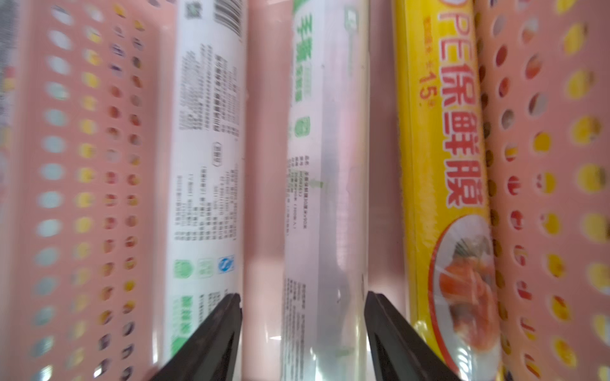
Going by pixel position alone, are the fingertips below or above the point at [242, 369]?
Above.
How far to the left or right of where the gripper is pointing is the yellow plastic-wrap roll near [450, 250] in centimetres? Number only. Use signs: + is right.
+7.0
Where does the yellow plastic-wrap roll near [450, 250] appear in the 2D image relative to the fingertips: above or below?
Above.
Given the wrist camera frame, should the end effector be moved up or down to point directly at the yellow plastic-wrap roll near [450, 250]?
up
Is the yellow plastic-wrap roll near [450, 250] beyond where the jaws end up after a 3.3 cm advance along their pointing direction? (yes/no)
No.
